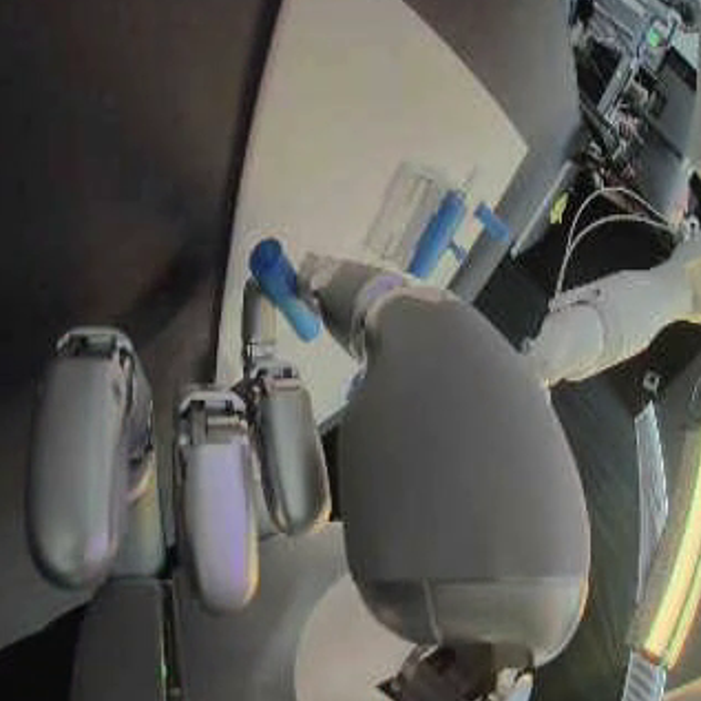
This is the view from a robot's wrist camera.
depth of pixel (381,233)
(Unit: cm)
19.2 cm.

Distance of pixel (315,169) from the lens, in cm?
12.7 cm.

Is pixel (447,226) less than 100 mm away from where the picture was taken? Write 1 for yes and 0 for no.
0

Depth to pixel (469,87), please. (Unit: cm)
16.3 cm.

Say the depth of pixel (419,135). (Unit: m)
0.163 m.

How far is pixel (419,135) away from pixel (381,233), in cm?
5.6 cm.

